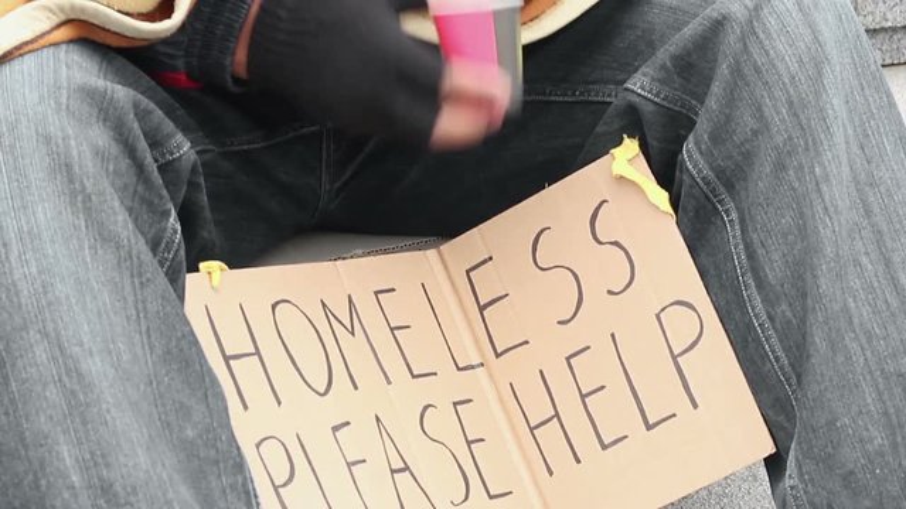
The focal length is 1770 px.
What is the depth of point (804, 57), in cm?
125.9
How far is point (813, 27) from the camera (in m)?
1.27
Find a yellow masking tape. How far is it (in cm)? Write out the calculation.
Pixel: (639, 177)
Edge pixels: (616, 147), (674, 218)
Span in the image = √((674 - 616)² + (218 - 147)²) = 92 px
Physical span ≈ 7.0 cm
Depth = focal length × physical span / span in the image = 1770 × 7.0 / 92 = 134.7 cm
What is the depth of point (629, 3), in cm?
141.5
